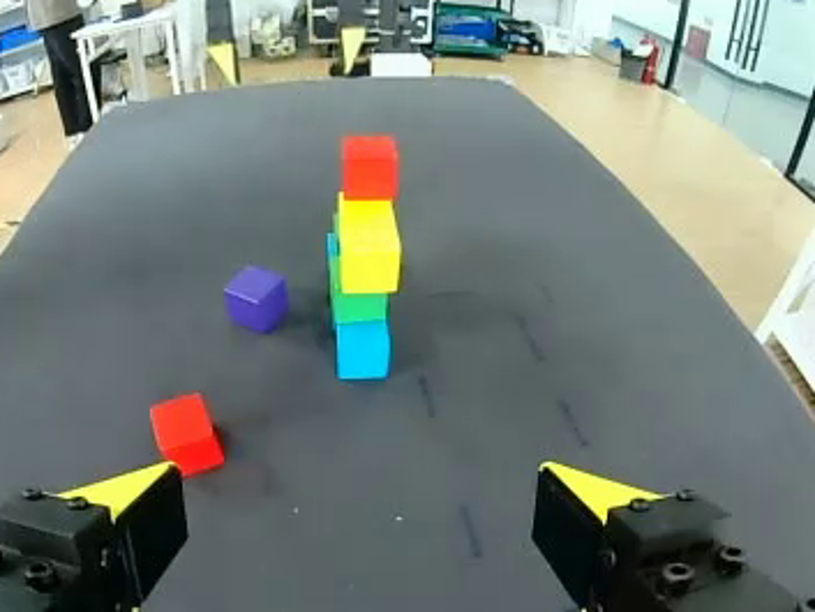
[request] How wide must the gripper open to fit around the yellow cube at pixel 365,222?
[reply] 1.2 inches
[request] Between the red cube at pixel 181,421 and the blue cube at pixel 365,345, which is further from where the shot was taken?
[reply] the blue cube
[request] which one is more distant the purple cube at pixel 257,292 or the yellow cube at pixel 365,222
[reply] the purple cube
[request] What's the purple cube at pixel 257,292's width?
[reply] 1.6 inches
